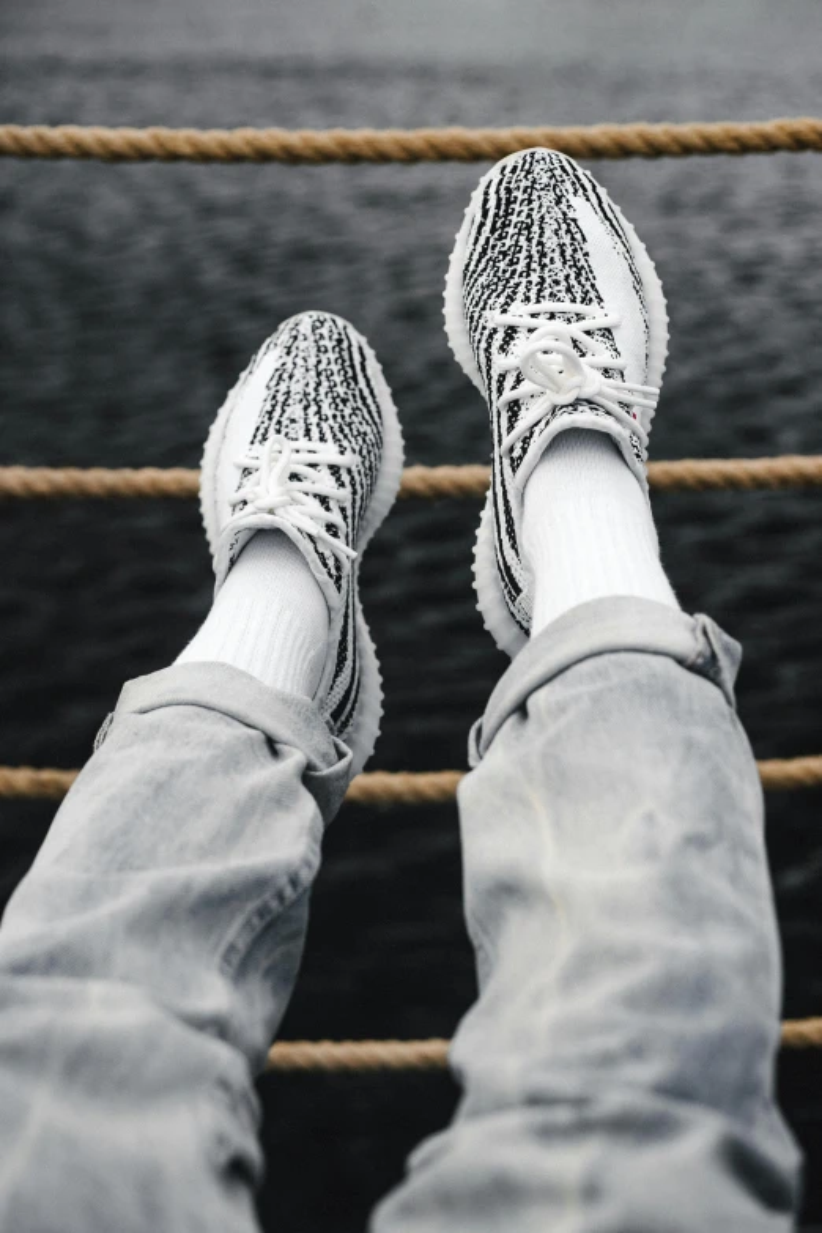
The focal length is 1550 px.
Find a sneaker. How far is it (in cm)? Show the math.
Pixel: (548, 344)
Edge pixels: (515, 651), (562, 155)
Span in the image = √((562 - 515)² + (651 - 155)²) = 498 px
Physical span ≈ 31.4 cm
Distance = focal length · physical span / span in the image = 1550 · 31.4 / 498 = 97.7 cm
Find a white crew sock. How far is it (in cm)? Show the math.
Pixel: (588, 528)
Edge pixels: (572, 429), (599, 597)
Span in the image = √((599 - 572)² + (597 - 429)²) = 170 px
Physical span ≈ 8.8 cm
Distance = focal length · physical span / span in the image = 1550 · 8.8 / 170 = 80.2 cm
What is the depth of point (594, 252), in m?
1.013
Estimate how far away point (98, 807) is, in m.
0.669
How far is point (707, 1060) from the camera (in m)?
0.574
